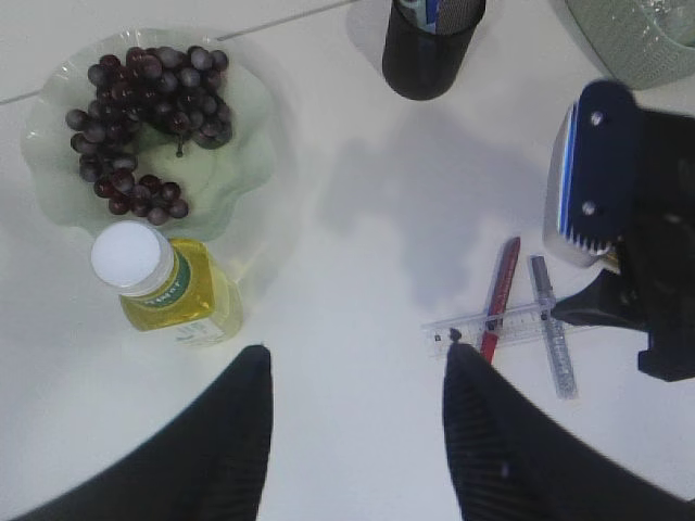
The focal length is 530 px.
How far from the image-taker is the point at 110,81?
478 millimetres

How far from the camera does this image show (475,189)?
53.9cm

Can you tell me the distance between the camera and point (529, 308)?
504 mm

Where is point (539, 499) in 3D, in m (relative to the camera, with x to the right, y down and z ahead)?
(0.023, 0.031, 0.065)

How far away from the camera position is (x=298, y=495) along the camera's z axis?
1.492 ft

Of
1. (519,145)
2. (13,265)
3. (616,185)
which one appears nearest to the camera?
(616,185)

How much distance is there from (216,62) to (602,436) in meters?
0.483

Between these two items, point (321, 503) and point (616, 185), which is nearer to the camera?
point (616, 185)

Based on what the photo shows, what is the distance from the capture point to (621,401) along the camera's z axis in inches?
19.20

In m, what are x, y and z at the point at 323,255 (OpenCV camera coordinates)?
(-0.025, 0.012, 0.514)

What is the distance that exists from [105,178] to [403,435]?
0.356 meters

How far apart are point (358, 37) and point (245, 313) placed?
320 mm

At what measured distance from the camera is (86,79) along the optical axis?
0.499 m

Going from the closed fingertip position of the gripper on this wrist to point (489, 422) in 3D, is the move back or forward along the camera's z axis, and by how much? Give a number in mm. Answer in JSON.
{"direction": "back", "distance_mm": 33}

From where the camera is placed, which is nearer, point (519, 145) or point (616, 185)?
point (616, 185)

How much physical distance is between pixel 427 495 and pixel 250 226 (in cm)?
28.9

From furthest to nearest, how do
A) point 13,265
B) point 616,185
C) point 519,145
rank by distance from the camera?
point 519,145
point 13,265
point 616,185

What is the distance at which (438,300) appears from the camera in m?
0.506

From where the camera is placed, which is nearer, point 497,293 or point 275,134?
point 497,293

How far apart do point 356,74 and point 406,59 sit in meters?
0.075

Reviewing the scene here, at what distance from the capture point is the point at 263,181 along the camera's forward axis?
18.99 inches

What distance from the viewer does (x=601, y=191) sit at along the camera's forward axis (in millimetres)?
224

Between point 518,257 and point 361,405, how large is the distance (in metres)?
0.207

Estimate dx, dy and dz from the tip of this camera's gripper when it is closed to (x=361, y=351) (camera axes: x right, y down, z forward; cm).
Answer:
(0.9, 6.7, 36.9)

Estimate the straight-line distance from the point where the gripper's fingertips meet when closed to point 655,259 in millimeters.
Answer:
170

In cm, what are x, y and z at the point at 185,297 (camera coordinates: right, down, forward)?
(-10.7, 3.6, 35.1)

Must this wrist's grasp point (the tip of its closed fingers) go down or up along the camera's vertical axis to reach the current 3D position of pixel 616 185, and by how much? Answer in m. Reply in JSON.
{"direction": "up", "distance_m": 0.056}
